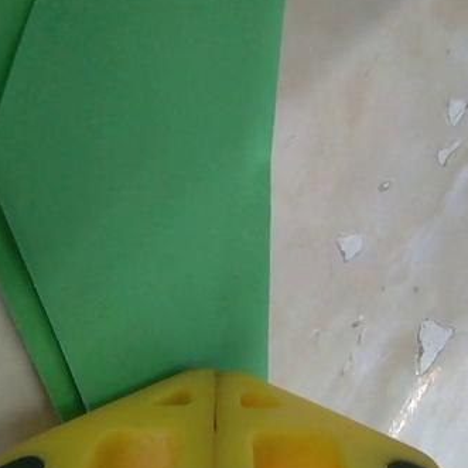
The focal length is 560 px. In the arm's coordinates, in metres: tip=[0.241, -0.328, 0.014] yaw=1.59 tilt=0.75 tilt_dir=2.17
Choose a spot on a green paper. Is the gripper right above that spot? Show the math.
Green paper: at (126, 151)
Going straight down, the gripper lands at: (213, 400)
Offset right in the image ≈ -0.017 m
Offset up in the image ≈ 0.042 m
Image right, in the arm's axes = (cos(yaw), sin(yaw)) = (cos(1.59), sin(1.59)) = (-0.019, 1.000)
Image up, in the arm's axes = (-sin(yaw), cos(yaw)) = (-1.000, -0.019)
Move = offset right × image right + offset up × image up = -0.017 × (-0.019, 1.000) + 0.042 × (-1.000, -0.019) = (-0.042, -0.018) m
Target = tip + move = (0.241, -0.328) + (-0.042, -0.018) = (0.199, -0.346) m
Length of the move = √((-0.042)² + (-0.018)²) = 0.046 m
Lined up (within 0.02 m)? 0.046 ≥ 0.02, so no
